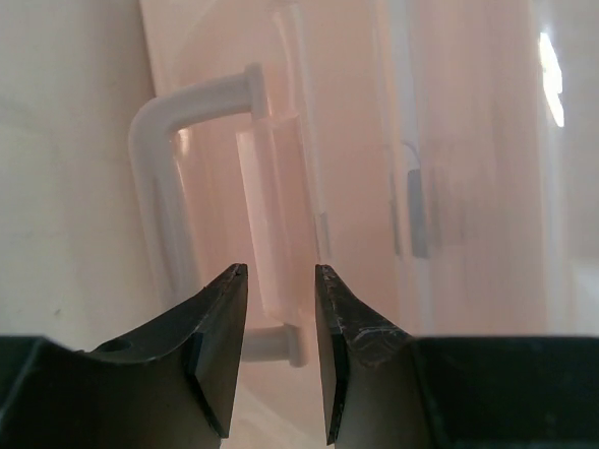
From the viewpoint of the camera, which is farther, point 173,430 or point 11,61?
point 11,61

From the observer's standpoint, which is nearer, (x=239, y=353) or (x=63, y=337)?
(x=239, y=353)

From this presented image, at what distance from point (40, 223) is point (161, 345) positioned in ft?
0.516

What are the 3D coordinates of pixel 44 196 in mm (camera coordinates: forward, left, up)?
(195, 127, 14)

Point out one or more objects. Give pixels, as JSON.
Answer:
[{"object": "toolbox handle", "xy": [171, 132]}]

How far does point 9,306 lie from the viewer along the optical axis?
16.9 cm

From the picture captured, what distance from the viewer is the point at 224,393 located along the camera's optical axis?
10.4cm

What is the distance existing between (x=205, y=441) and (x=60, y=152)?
0.185 m

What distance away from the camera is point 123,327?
249 millimetres

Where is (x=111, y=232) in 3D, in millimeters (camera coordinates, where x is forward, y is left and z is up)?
(247, 117, -5)

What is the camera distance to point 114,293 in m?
0.243

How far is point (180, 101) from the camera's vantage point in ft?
0.503

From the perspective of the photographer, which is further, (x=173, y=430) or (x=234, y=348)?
(x=234, y=348)

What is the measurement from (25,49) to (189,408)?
20.5cm

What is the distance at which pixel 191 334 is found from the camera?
0.265 feet

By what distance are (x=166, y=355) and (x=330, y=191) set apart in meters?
0.180

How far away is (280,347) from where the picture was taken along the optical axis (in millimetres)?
171

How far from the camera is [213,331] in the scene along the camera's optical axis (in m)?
0.091
